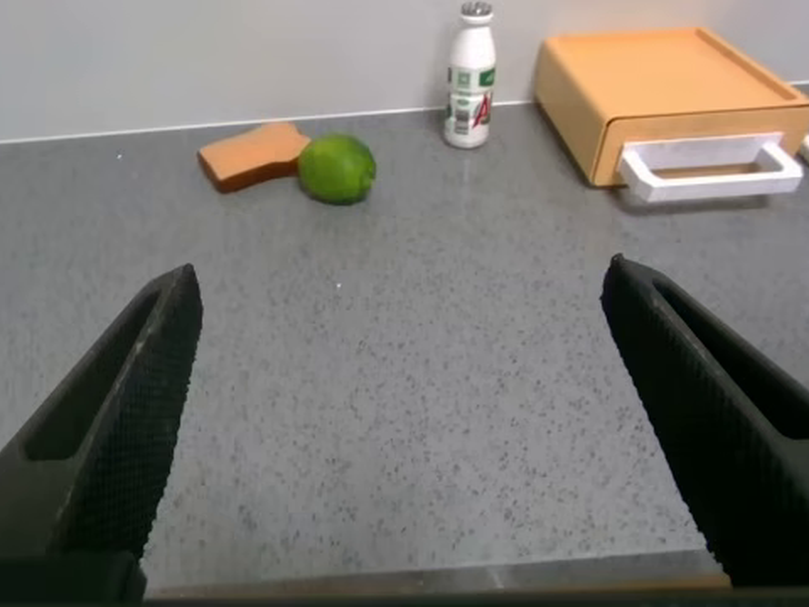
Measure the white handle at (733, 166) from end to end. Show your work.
Real span ~ 15.1 cm
Endpoints: (621, 173), (794, 163)
Span in pixels = sqrt((794 - 621)**2 + (173 - 163)**2) = 173 px
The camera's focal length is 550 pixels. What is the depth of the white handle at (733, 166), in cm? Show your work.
Distance from the camera = focal length * real span / span in pixels = 550 * 15.1 / 173 = 48.0 cm
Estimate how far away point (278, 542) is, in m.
0.32
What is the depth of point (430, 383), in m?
0.39
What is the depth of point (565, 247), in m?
0.49
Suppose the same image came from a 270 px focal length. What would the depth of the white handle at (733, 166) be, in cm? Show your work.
Distance from the camera = focal length * real span / span in pixels = 270 * 15.1 / 173 = 23.6 cm
